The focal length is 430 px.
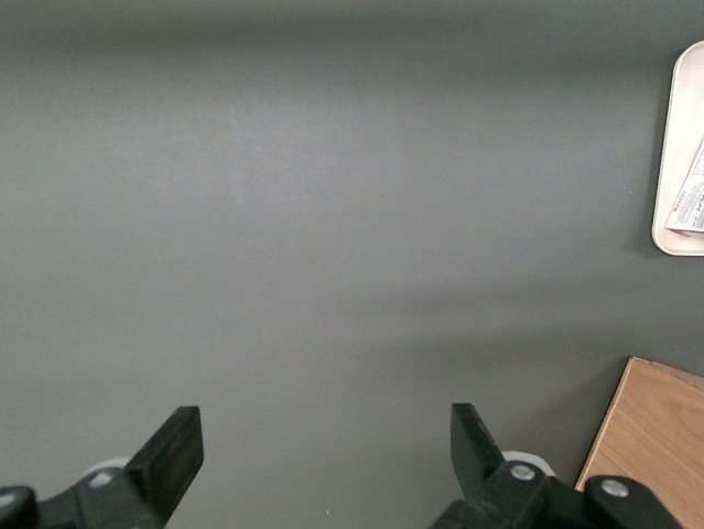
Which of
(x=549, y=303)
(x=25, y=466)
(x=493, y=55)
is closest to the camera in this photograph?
(x=493, y=55)

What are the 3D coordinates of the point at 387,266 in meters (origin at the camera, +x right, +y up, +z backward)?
(0.047, -0.002, -0.563)

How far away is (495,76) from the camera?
1.713 feet

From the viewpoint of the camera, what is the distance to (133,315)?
0.577 m

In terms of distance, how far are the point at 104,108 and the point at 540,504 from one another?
2.020 ft

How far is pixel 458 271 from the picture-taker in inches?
22.18

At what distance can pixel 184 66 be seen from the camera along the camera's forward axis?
0.526 meters

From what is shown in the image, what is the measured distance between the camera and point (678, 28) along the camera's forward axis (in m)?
0.511

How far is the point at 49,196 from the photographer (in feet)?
1.811

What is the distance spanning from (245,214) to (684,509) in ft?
1.946

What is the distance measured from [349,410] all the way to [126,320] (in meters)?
0.331

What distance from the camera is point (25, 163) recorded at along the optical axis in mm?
545

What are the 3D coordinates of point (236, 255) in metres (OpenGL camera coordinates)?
(-0.152, 0.012, -0.563)

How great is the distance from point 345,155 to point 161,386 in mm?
405

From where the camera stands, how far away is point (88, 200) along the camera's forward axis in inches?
21.75

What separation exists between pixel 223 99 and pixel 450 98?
0.921 feet

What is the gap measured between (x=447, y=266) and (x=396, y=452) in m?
0.280

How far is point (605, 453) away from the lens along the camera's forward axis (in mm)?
566

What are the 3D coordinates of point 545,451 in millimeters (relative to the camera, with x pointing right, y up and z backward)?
(287, -276, -622)

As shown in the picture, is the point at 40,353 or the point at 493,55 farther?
the point at 40,353

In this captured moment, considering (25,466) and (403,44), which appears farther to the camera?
(25,466)

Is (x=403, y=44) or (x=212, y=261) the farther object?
(x=212, y=261)

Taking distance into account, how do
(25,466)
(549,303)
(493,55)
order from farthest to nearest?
(25,466)
(549,303)
(493,55)
